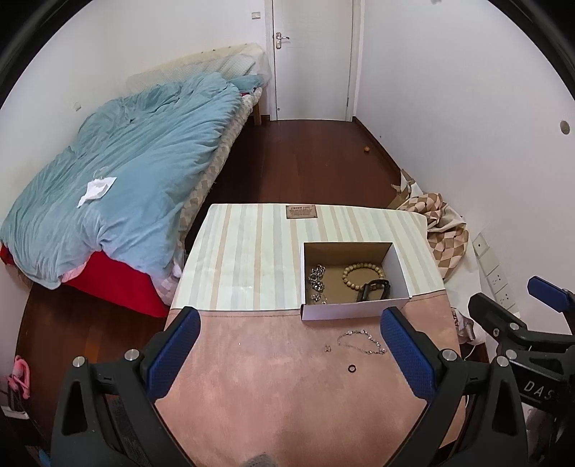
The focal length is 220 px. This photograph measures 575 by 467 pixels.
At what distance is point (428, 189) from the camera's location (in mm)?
1066

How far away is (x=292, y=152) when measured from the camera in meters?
1.674

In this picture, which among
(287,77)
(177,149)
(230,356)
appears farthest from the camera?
(287,77)

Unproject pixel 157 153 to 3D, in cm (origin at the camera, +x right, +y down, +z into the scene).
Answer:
(-37.1, -25.7, 50.6)

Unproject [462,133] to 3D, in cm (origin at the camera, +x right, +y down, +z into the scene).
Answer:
(80.9, -51.2, 68.7)

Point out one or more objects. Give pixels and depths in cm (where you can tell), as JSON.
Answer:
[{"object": "silver chain bracelet", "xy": [361, 341]}, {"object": "striped cloth", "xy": [251, 251], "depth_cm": 46.8}, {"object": "small earring", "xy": [327, 348], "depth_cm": 33.4}, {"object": "wooden bead bracelet", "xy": [362, 275]}, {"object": "open white cardboard box", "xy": [344, 311], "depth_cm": 33.8}, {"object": "blue duvet", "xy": [125, 172], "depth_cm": 41.9}]

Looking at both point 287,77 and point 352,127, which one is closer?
point 287,77

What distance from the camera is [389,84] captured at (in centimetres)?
125.8

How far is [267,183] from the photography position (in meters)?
1.395

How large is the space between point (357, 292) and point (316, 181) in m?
1.122

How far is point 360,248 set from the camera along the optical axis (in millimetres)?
399

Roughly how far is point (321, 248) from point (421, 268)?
244 mm

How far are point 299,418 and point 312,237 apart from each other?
36.5 centimetres

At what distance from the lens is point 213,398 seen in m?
0.275

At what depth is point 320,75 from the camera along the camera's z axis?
1.795 metres

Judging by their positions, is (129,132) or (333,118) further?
(333,118)

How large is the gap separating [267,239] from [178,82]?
189.0 cm

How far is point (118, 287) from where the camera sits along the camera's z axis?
1.719 feet
